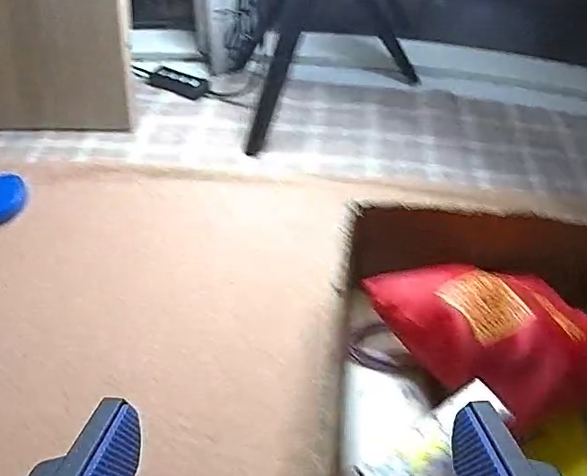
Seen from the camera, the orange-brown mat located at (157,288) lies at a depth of 34.0 cm.
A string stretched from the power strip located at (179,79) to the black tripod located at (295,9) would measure 15.7 cm.
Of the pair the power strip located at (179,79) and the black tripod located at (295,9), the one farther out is the power strip.
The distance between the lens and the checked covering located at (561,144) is 45.8 cm.
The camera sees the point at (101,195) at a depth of 40.1 cm.
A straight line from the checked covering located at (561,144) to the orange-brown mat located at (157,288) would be 36.8 cm long.
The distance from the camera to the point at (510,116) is 48.7 cm.
